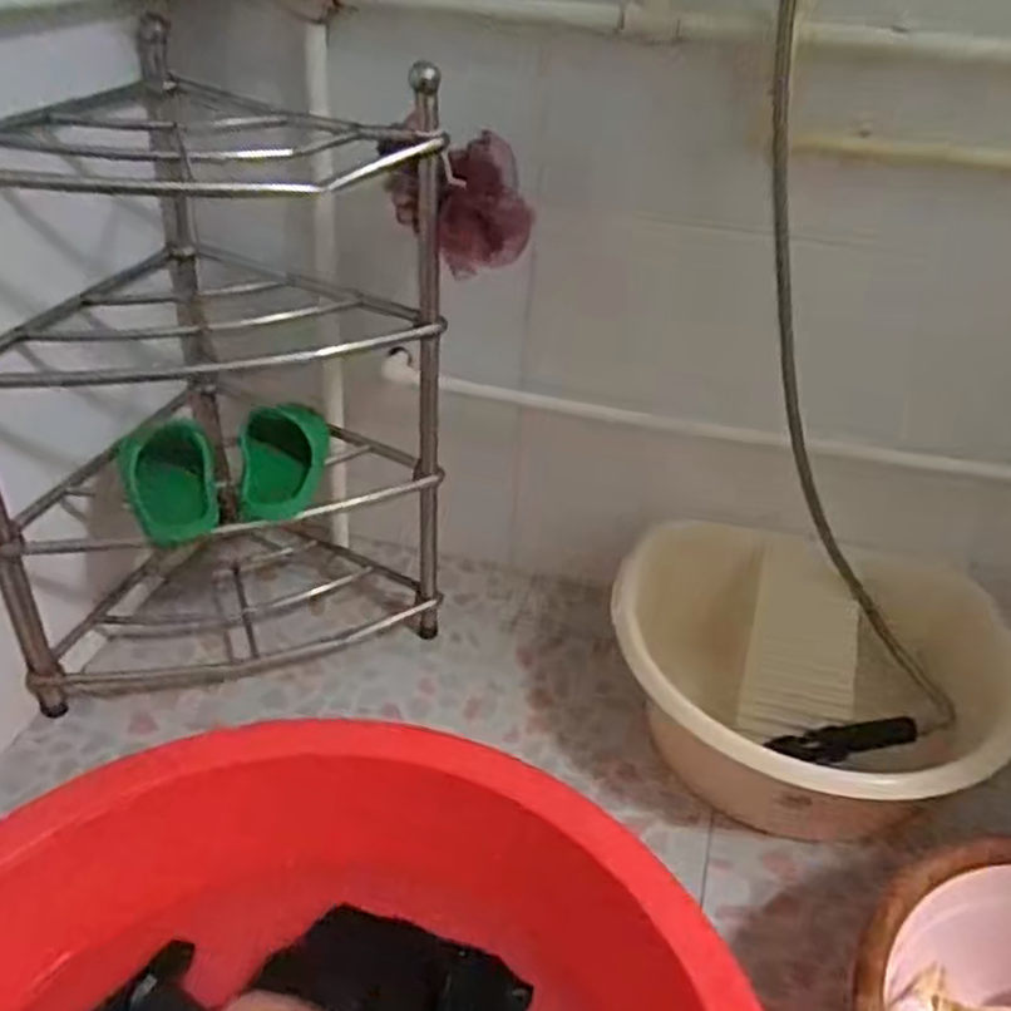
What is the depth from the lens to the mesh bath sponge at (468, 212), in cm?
92.3
